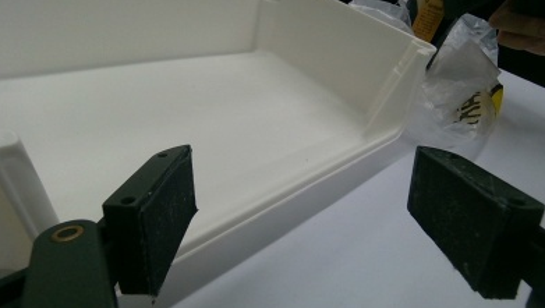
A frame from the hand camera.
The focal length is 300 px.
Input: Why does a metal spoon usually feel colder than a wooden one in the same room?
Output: Metal conducts heat away from your hand faster than wood does.
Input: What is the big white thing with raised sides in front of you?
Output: It is a white tray or open bin.
Input: Which is nearest the camera out of the plastic bag at (466, 68) and the surface at (64, 24)?
Output: the surface at (64, 24)
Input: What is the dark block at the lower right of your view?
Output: It is one of your gripper's fingers.
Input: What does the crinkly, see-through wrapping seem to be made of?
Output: Clear thin plastic
